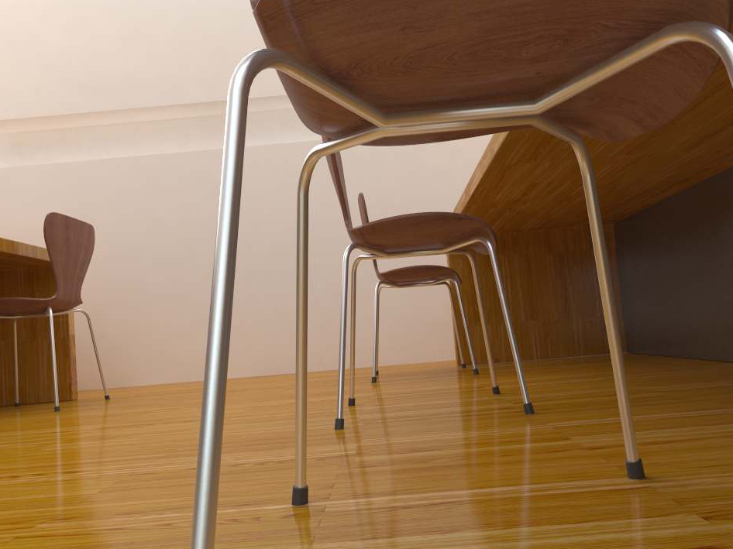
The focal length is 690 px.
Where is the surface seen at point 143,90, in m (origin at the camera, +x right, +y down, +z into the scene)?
(-1.19, -0.98, 3.69)

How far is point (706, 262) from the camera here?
213 centimetres

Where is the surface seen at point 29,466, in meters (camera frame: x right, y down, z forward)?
(-0.57, 0.32, 1.16)

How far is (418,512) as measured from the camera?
2.17 feet

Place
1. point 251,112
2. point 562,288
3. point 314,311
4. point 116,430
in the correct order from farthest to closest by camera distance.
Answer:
point 251,112, point 314,311, point 562,288, point 116,430

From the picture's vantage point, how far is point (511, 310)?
2951mm

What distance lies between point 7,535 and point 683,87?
755mm

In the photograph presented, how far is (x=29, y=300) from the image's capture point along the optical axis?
93.5 inches

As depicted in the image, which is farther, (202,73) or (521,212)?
(202,73)

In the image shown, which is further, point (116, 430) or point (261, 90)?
point (261, 90)

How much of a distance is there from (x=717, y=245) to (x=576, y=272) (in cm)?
92

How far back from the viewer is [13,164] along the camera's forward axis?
154 inches

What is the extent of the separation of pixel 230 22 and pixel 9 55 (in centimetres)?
120

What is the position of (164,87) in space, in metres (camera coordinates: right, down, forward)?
(-1.08, -1.00, 3.69)

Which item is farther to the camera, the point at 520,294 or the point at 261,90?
the point at 261,90

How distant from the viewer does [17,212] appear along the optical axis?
3.66 m

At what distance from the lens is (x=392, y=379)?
8.27 ft

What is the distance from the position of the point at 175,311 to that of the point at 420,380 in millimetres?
1730

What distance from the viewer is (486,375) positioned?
2294 mm

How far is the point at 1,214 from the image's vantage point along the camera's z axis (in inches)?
144

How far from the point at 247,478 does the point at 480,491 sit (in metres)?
0.33

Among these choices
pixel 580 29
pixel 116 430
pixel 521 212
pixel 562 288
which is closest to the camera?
pixel 580 29

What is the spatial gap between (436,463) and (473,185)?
1208 millimetres
